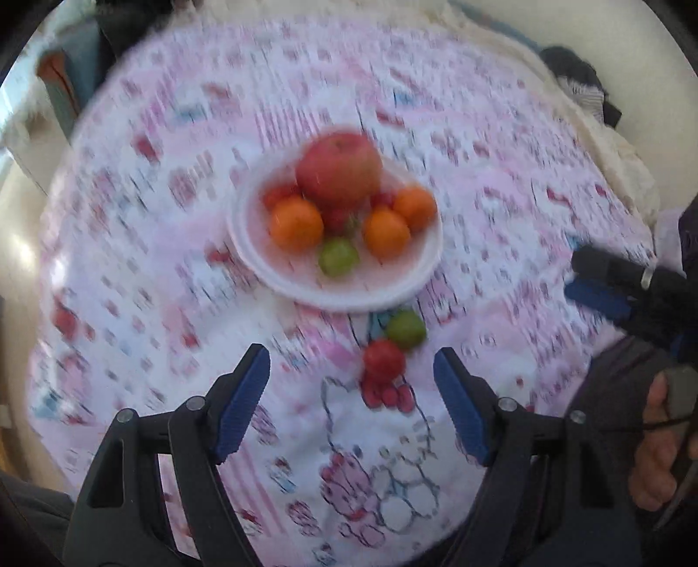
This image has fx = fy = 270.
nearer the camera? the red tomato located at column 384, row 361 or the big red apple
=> the red tomato
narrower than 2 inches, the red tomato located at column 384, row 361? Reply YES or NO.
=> YES
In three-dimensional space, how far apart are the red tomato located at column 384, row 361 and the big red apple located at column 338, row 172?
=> 6.0 inches
